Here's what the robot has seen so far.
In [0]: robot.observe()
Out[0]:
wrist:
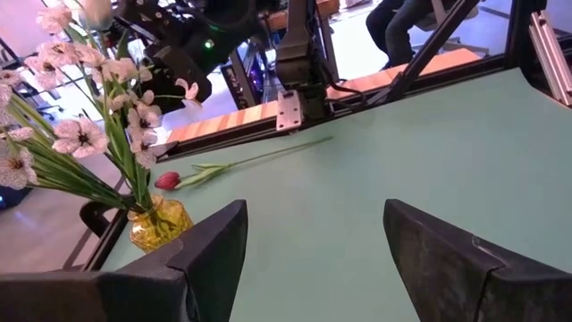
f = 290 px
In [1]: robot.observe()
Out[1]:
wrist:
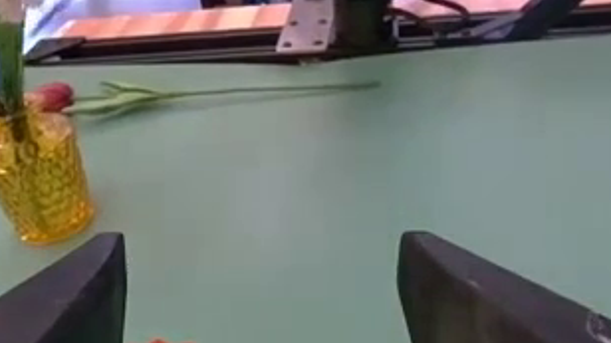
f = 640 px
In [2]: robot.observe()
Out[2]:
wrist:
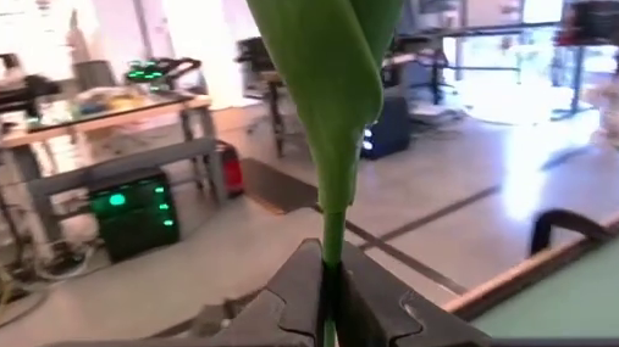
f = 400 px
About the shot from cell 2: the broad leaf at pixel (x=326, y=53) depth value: 75 mm
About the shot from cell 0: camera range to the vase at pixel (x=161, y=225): 358 mm
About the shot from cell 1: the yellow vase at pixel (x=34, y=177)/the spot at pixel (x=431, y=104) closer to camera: the yellow vase at pixel (x=34, y=177)
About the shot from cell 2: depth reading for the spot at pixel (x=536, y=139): 3726 mm
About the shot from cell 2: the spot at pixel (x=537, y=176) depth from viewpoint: 3011 mm
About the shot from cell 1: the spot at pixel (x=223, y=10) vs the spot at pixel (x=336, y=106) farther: the spot at pixel (x=223, y=10)
